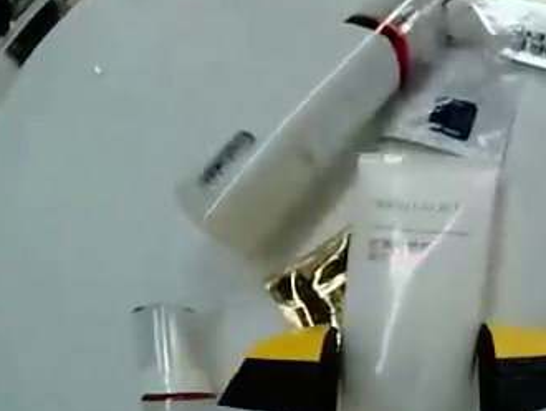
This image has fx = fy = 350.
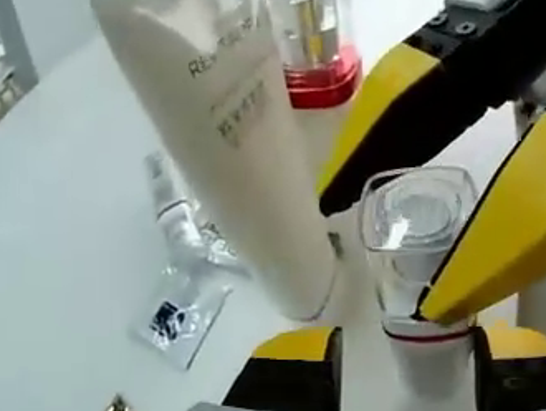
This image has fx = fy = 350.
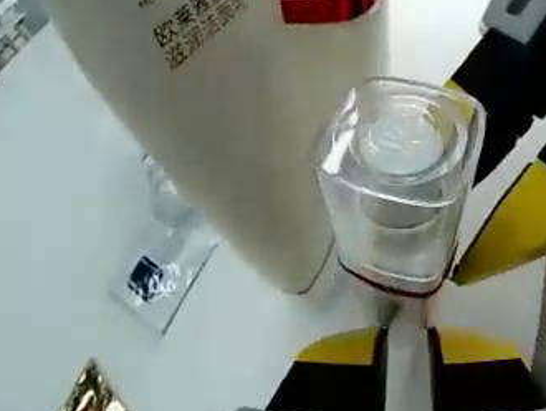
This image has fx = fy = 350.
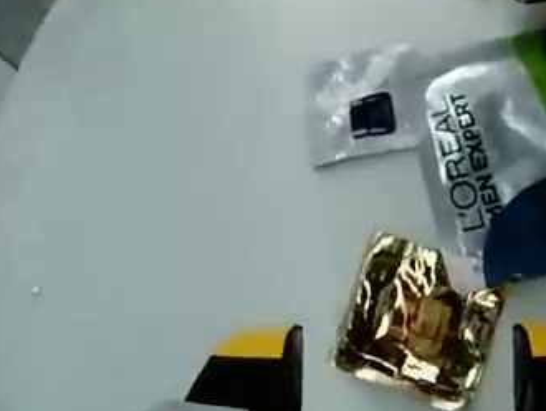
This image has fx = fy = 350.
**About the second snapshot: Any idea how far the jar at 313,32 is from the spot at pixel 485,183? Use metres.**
0.184 m

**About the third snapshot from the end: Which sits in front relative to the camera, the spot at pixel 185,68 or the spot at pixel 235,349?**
the spot at pixel 185,68

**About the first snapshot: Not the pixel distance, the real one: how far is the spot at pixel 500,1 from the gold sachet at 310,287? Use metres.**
0.220 m

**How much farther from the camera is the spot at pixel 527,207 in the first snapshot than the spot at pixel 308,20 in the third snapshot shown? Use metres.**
0.033 m

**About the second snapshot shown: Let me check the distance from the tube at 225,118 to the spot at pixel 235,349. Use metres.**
0.153 m

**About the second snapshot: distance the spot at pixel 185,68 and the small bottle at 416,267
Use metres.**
0.068 m

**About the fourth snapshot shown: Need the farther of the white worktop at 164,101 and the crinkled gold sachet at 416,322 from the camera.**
the white worktop

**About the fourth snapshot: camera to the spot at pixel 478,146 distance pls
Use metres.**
0.130 m

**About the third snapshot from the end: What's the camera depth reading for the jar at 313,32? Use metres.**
0.114 m

